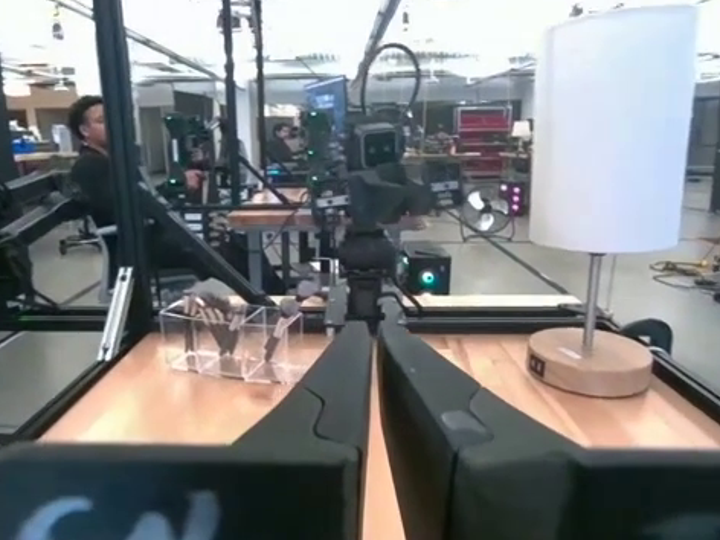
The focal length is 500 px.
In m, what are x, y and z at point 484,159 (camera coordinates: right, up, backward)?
(1.076, 0.967, -4.439)

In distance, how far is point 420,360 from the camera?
3.39 inches

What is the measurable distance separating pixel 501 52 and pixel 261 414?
14.694 ft

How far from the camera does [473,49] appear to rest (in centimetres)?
427.2

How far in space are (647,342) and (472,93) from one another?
4078 millimetres

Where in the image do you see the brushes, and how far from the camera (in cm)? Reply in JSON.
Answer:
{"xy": [235, 319], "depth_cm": 59.2}

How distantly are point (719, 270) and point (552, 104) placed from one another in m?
3.70

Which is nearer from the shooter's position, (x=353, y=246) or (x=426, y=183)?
(x=426, y=183)

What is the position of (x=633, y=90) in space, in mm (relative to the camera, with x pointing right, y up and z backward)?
(272, 179, -516)

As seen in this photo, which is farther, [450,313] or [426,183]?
[450,313]

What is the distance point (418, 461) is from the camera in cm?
7.7

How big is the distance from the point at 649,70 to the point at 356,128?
30.7 cm

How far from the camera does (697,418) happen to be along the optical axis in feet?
1.81

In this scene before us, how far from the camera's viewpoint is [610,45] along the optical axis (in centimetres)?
50.7

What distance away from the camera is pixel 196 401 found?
0.57 metres

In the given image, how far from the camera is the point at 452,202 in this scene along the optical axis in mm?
602

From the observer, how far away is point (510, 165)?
14.480ft

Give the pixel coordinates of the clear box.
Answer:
(189, 354)

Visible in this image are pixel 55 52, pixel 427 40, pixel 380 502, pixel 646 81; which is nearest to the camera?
pixel 380 502
